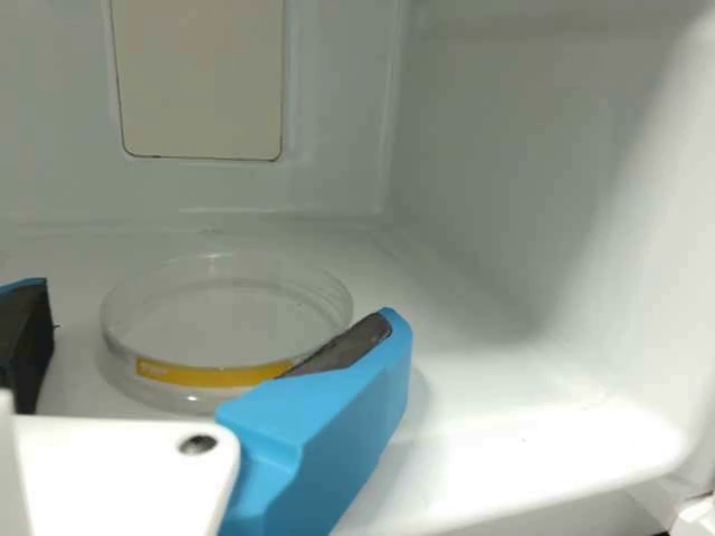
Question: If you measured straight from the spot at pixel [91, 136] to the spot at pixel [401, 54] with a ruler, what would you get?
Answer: 7.9 inches.

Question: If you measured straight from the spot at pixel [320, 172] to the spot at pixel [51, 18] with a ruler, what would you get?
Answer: 6.8 inches.

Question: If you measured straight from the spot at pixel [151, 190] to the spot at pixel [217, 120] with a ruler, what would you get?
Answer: 2.4 inches.

